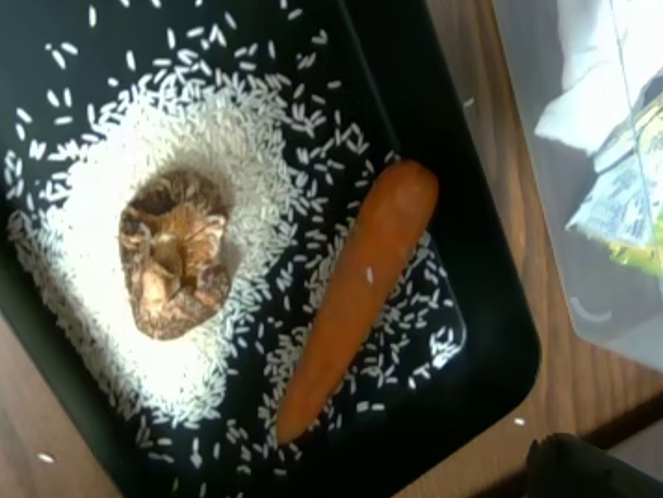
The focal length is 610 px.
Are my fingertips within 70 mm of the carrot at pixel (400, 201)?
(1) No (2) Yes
(1)
